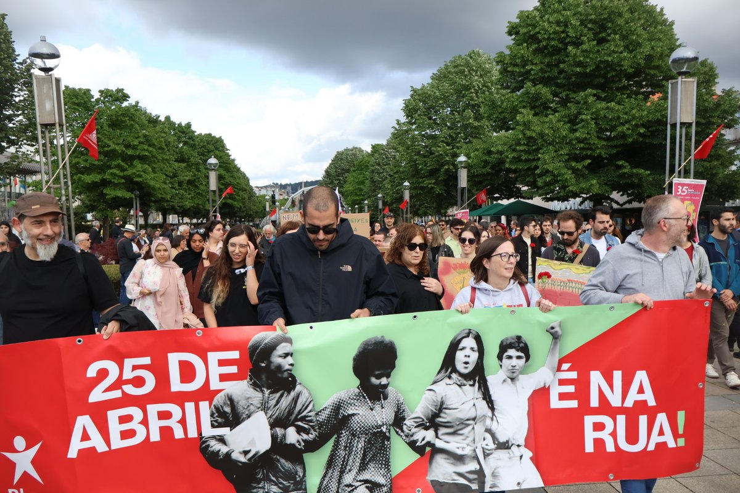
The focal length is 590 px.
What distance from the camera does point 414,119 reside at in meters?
43.8

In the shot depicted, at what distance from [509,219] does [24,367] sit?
44049 mm

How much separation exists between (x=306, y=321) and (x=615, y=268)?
203cm

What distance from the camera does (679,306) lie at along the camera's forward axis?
11.9 ft

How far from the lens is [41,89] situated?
11.0m

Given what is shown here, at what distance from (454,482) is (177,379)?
1.68 m

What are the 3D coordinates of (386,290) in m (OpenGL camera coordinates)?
(0.10, -0.28, -3.80)

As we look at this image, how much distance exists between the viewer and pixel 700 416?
12.0 ft

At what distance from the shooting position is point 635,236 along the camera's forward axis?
155 inches

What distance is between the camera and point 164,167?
49.4 m

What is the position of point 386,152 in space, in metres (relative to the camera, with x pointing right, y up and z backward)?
(1.98, 11.39, -71.75)

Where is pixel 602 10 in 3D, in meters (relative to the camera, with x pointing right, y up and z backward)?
(10.29, 10.45, -26.19)

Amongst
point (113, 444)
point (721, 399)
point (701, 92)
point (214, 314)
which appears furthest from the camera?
point (701, 92)

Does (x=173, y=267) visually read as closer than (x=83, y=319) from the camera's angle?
No

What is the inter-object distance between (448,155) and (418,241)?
36877mm

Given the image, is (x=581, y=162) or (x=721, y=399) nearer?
(x=721, y=399)

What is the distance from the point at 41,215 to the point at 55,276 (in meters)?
0.39

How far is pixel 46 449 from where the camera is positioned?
3.25 m

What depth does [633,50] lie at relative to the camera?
26312 mm

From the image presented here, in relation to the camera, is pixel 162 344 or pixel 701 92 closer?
pixel 162 344

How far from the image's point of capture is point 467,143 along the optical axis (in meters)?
41.8

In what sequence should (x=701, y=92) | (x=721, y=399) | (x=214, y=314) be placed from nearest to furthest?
(x=214, y=314), (x=721, y=399), (x=701, y=92)

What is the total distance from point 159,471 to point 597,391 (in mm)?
2573
